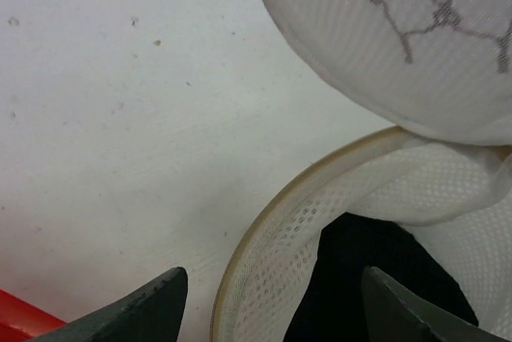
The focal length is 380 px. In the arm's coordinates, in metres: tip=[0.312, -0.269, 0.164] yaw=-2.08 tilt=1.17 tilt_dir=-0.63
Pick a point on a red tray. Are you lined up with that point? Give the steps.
Red tray: pixel (14, 322)
Spot straight below the gripper: (262, 282)
Error right in the picture ≈ -0.113 m
Error up in the picture ≈ -0.019 m
Picture right, in the arm's axes = (cos(yaw), sin(yaw)) = (cos(-2.08), sin(-2.08)) = (-0.487, -0.873)
Picture up, in the arm's axes = (-sin(yaw), cos(yaw)) = (0.873, -0.487)
Move = error right × picture right + error up × picture up = -0.113 × (-0.487, -0.873) + (-0.019) × (0.873, -0.487) = (0.038, 0.108) m
Target = tip + move = (0.312, -0.269) + (0.038, 0.108) = (0.350, -0.161) m
Distance to move = √(0.038² + 0.108²) = 0.114 m
Lined up (within 0.02 m)? 0.114 ≥ 0.02, so no
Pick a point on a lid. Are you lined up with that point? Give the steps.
Lid: pixel (466, 59)
Spot straight below the gripper: (262, 282)
Error right in the picture ≈ 0.054 m
Error up in the picture ≈ 0.068 m
Picture right, in the arm's axes = (cos(yaw), sin(yaw)) = (cos(-2.08), sin(-2.08)) = (-0.487, -0.873)
Picture up, in the arm's axes = (-sin(yaw), cos(yaw)) = (0.873, -0.487)
Move = error right × picture right + error up × picture up = 0.054 × (-0.487, -0.873) + 0.068 × (0.873, -0.487) = (0.033, -0.080) m
Target = tip + move = (0.312, -0.269) + (0.033, -0.080) = (0.345, -0.349) m
Distance to move = √(0.033² + (-0.080)²) = 0.087 m
Lined up (within 0.02 m)? 0.087 ≥ 0.02, so no
